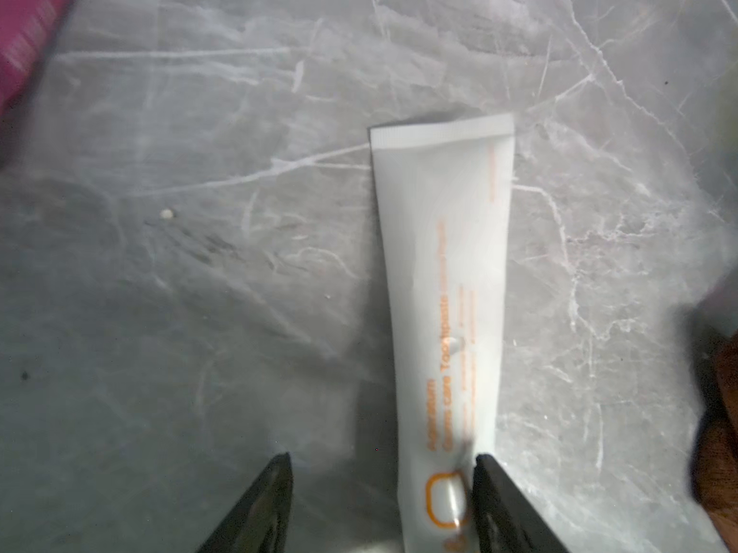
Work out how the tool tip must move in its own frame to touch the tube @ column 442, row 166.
1.9 cm right / 7.2 cm up / 6.3 cm forward

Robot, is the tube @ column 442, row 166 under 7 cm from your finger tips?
no

